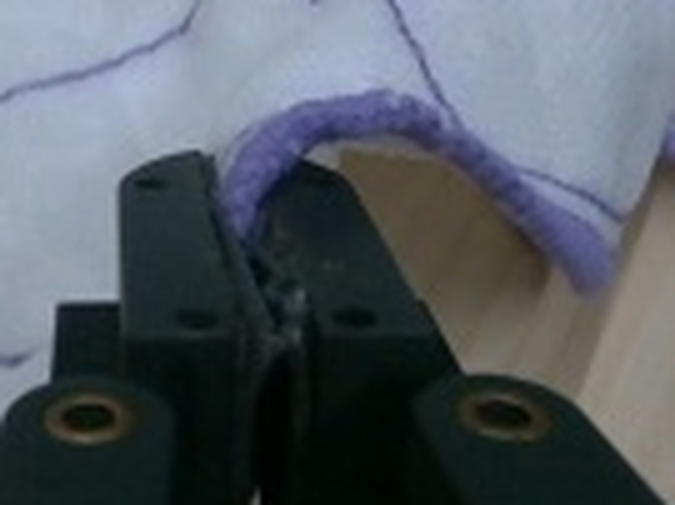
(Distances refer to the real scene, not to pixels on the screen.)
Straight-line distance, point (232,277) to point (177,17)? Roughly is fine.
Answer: approximately 4 in
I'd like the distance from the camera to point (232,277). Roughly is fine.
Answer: approximately 3 in
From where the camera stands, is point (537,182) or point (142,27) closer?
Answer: point (537,182)
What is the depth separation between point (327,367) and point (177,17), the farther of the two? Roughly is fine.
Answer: approximately 4 in
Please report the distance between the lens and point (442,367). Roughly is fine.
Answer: approximately 3 in
